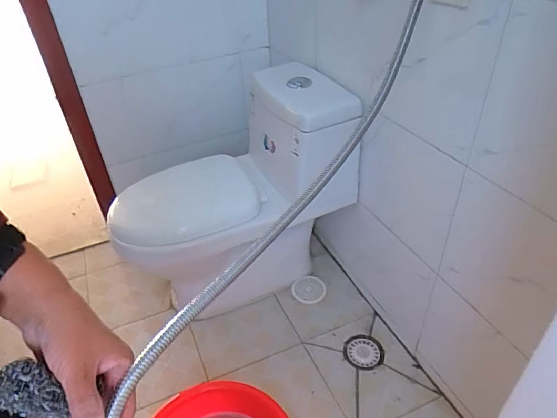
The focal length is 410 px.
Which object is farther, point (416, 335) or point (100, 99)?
point (100, 99)

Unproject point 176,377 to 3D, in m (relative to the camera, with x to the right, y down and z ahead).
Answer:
(-0.298, 0.489, 1.182)

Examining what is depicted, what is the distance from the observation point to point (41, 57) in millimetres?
1237

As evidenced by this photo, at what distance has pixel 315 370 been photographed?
1.18 meters

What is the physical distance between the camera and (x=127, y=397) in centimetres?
32.4

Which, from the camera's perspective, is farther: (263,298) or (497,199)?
(263,298)

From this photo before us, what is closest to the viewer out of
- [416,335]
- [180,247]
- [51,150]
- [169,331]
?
[169,331]

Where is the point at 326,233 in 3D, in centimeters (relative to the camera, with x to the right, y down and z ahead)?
(16.8, 8.7, 147.0)

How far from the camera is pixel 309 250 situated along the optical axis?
155.7 centimetres

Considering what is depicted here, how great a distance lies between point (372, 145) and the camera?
1.08 metres

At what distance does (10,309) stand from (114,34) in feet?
3.73

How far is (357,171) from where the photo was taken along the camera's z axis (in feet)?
3.74

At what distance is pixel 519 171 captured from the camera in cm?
71.1

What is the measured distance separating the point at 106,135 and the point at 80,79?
0.20m

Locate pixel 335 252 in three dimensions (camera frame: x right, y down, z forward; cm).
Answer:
(19.6, 15.3, 144.5)

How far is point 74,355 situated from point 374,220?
0.98 metres

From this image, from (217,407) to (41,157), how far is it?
43.03 inches

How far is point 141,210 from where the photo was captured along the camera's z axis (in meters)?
1.34

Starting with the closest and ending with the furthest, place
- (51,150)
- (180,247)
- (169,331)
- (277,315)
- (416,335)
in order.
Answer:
(169,331) → (180,247) → (416,335) → (277,315) → (51,150)

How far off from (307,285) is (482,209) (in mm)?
691

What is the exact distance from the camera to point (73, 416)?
30.2 centimetres

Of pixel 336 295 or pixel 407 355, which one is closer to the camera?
pixel 407 355

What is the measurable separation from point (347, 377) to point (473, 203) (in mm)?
621
